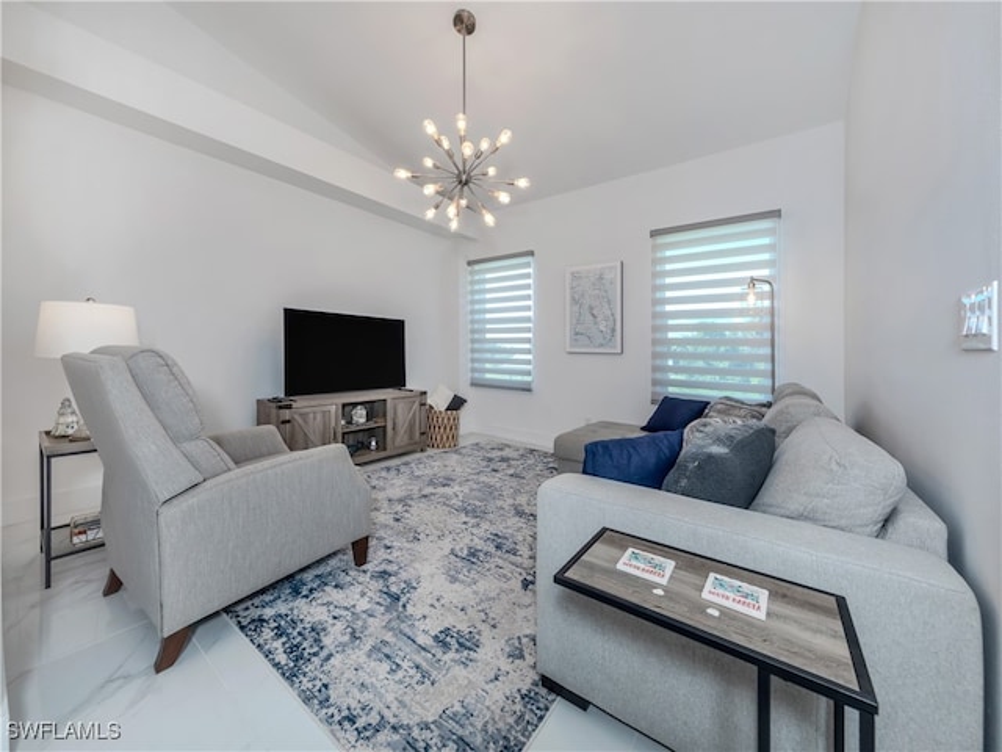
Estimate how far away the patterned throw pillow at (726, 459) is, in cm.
118.8
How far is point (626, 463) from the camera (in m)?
1.336
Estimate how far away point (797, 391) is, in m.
2.494
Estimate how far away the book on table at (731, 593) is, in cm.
77.0
